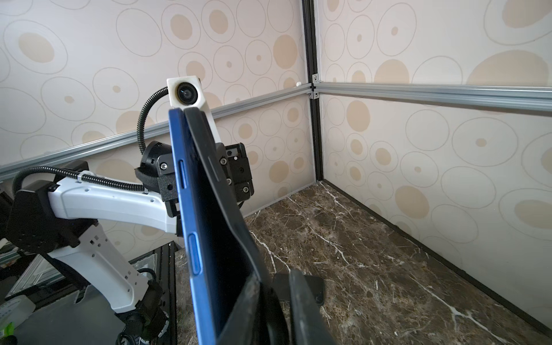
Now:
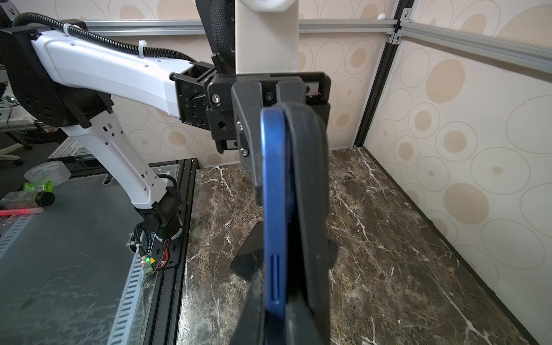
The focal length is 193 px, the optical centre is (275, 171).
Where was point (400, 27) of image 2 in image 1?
[314, 87]
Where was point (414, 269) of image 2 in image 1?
[394, 275]
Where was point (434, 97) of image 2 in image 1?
[356, 128]
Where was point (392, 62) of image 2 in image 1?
[319, 110]
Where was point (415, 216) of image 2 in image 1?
[382, 226]
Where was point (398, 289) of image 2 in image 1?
[386, 301]
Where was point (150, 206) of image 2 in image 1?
[133, 307]
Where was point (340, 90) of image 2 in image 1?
[287, 141]
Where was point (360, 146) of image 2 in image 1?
[321, 179]
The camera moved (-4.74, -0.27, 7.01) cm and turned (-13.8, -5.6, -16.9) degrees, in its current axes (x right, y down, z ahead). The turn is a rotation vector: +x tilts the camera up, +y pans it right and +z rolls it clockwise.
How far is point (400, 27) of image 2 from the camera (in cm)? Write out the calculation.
Match in image 1: (314, 87)
Lens distortion: small, but non-square pixels can throw off triangulation
Estimated depth ≈ 62.1 cm
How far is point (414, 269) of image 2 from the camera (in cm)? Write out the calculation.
Match in image 1: (394, 275)
Lens distortion: small, but non-square pixels can throw off triangulation
Estimated depth ≈ 49.2 cm
